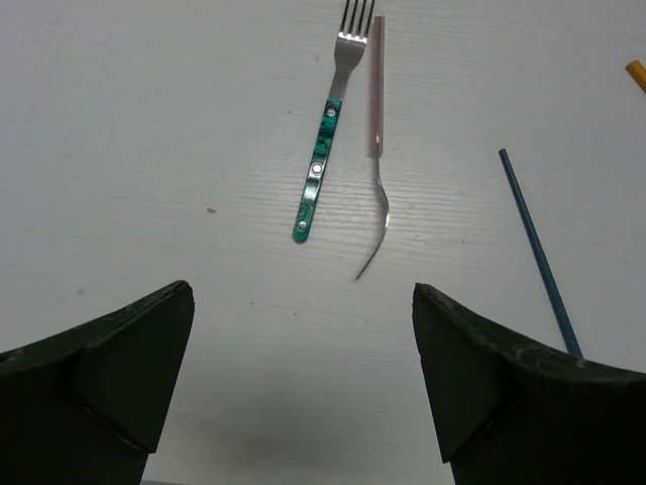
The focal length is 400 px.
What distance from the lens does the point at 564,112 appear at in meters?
0.316

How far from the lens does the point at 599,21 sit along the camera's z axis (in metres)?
0.323

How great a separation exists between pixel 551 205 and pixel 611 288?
7.7cm

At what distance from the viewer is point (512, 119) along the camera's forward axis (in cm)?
31.6

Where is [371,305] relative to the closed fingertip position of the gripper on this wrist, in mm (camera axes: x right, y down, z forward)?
(48, 28, 153)

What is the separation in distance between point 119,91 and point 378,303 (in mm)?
272

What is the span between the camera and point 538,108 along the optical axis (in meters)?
0.317

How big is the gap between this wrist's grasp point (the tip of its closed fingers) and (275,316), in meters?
0.160

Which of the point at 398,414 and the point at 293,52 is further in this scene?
the point at 293,52

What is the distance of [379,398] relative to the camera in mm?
295

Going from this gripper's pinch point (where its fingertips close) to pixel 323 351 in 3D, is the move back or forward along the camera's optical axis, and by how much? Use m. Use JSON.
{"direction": "forward", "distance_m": 0.150}

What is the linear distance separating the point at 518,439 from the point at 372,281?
234 millimetres

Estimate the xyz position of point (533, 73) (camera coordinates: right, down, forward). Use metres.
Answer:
(0.178, -0.141, 0.320)

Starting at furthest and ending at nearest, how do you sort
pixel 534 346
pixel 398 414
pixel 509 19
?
pixel 509 19
pixel 398 414
pixel 534 346

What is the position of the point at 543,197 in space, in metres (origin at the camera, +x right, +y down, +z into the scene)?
(0.179, -0.038, 0.309)

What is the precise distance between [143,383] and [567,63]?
38.0 cm

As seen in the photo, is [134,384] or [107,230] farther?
[107,230]

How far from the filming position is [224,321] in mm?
304

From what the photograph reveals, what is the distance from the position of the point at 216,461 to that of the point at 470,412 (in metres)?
0.259

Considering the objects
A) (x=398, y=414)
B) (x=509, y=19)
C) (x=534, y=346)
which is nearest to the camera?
(x=534, y=346)

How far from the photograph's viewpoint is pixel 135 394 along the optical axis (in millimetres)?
104

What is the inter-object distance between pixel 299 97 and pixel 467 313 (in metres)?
0.260

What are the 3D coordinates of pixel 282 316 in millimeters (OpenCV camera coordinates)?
(-25, 54, 303)

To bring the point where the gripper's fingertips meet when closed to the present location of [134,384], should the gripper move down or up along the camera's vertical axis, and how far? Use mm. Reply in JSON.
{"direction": "down", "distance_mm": 20}

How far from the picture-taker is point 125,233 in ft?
1.025

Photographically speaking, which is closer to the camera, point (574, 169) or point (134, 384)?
point (134, 384)

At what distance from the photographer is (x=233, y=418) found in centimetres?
29.6
